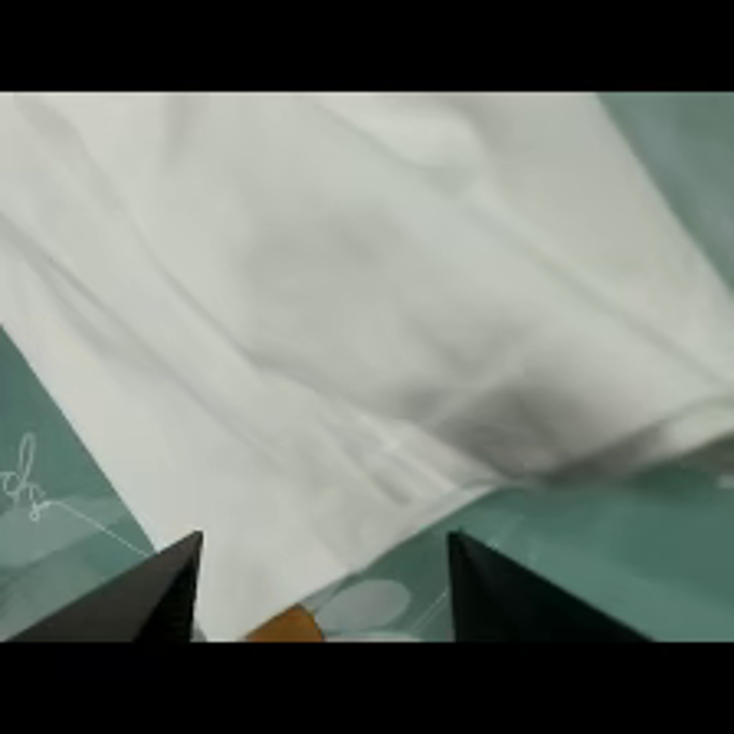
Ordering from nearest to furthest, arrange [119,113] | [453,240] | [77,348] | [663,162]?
[663,162] < [453,240] < [119,113] < [77,348]

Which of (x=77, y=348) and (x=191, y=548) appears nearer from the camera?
(x=191, y=548)

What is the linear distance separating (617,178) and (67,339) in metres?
0.190

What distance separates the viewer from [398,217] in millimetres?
170

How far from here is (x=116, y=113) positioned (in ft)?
0.695

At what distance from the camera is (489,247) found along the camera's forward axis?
0.160 m

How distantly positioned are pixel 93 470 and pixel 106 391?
4.4 centimetres

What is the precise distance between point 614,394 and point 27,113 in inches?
7.53

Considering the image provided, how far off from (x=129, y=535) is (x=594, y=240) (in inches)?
8.21

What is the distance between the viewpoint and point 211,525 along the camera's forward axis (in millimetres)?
235

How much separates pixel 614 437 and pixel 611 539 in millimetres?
24

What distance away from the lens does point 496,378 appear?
0.560ft

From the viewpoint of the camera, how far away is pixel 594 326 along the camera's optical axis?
6.03 inches

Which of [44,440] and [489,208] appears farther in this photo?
[44,440]

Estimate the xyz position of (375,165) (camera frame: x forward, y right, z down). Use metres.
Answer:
(0.170, 0.013, -0.055)

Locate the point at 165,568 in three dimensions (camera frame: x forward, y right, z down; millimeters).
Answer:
(166, -34, 35)

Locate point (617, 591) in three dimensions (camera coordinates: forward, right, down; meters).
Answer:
(0.171, 0.068, 0.041)

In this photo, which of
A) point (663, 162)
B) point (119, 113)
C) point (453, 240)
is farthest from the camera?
point (119, 113)

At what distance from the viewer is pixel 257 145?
0.611 feet

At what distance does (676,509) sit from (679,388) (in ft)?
0.088

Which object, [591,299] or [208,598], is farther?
[208,598]

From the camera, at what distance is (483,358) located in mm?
170

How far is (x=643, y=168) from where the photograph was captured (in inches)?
5.46
